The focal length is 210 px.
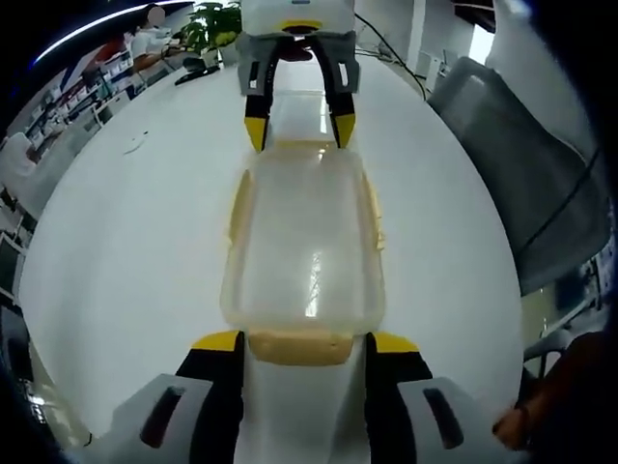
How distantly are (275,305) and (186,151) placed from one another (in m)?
0.235

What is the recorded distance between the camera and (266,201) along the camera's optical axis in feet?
0.578

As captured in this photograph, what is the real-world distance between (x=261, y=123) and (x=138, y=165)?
227mm

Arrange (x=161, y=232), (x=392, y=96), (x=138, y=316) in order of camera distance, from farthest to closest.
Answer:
1. (x=392, y=96)
2. (x=161, y=232)
3. (x=138, y=316)

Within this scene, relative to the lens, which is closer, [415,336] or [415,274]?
[415,336]

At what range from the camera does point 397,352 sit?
0.265ft

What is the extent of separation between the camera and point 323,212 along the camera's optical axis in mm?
170

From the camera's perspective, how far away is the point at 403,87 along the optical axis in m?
0.361

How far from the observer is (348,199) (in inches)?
6.94

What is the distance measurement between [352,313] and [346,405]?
0.217 ft

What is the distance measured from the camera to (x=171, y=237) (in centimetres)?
16.0

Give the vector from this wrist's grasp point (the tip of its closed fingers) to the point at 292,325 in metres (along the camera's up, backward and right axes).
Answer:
(-0.006, -0.002, -0.007)

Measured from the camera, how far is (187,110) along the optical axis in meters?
0.302

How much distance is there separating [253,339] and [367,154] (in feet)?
0.691

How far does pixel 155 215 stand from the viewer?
0.571 ft

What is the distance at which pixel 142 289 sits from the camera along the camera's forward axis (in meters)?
0.135

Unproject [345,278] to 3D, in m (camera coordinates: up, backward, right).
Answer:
(-0.028, -0.142, 0.028)

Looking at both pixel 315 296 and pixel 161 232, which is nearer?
pixel 315 296

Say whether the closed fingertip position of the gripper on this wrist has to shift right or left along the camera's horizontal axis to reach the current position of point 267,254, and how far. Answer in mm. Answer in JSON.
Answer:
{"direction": "left", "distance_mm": 26}

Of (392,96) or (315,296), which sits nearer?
(315,296)

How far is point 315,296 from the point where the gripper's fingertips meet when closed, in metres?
0.019

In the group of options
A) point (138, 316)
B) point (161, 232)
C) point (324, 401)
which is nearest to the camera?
point (324, 401)

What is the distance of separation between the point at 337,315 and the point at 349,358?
31 millimetres

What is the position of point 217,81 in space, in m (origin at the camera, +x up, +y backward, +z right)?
(0.427, -0.393, -0.239)

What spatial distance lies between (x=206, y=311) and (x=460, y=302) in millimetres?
201

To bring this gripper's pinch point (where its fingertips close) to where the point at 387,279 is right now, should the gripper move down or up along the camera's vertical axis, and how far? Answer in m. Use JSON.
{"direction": "up", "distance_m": 0.020}

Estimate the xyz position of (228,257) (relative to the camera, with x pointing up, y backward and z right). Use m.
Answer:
(-0.014, -0.151, -0.060)
